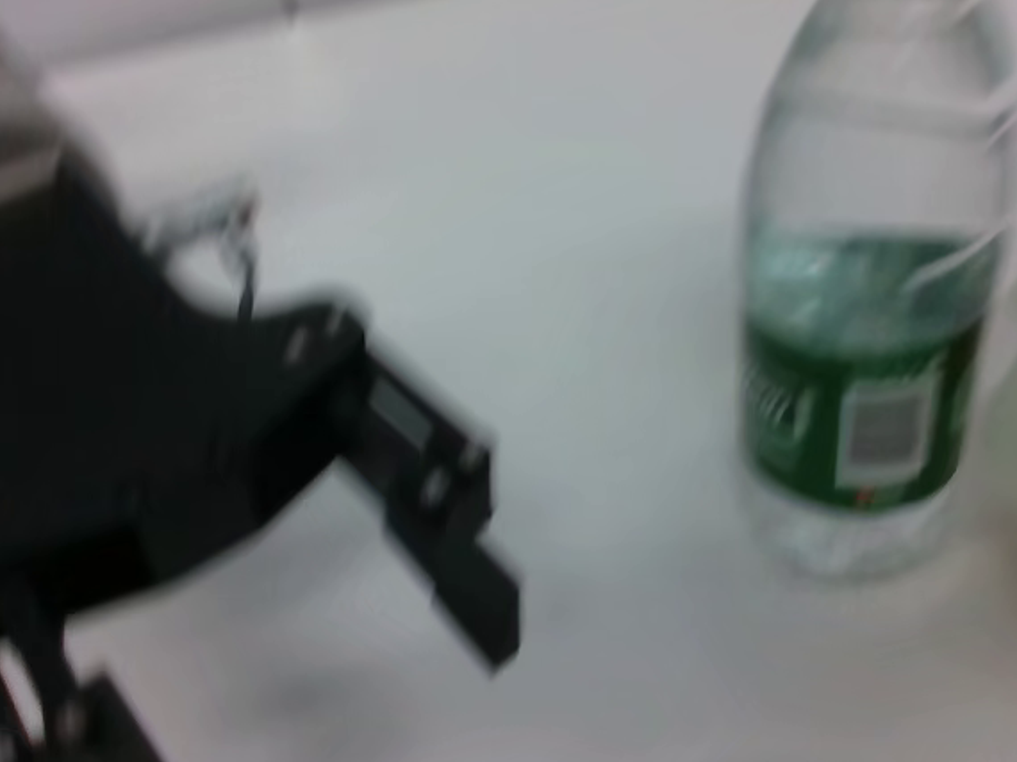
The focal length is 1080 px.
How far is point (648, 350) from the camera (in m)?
0.386
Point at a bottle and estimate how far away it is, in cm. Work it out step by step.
Location: (885, 156)
Opposite edges: (747, 237), (997, 261)
Apparent size = √((997 - 747)² + (261 - 237)²) = 251 px
Physical size ≈ 5.5 cm
Distance from the camera = focal length × physical size / apparent size = 1080 × 5.5 / 251 = 23.7 cm
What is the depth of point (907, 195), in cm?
22.8
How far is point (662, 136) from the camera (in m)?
0.497
